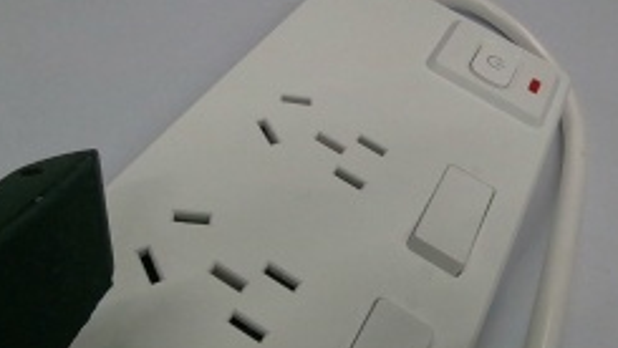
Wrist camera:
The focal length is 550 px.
Operator: I need to know: is the white power strip at (309, 278) over 20 cm from the camera? True or false?
Robot: False
Operator: Not the pixel distance, the real one: how far is the white power strip at (309, 278) from the small red indicator at (536, 87)? Report lengths in centimeters.
Robot: Approx. 9.7 cm
Operator: Let me know the depth of the switch at (490, 61). Report lengths in centimeters.
Robot: Approx. 16.6 cm
Operator: For this image, determine the depth of the small red indicator at (536, 87). Report lengths in centimeters.
Robot: Approx. 16.4 cm
Operator: Nearer to camera: the spot at (435, 61), or the spot at (152, 190)?
Robot: The spot at (152, 190)
Operator: What's the 3D distance the spot at (303, 56) to the switch at (490, 61)? Report lengths in centimeters.
Robot: Approx. 5.8 cm
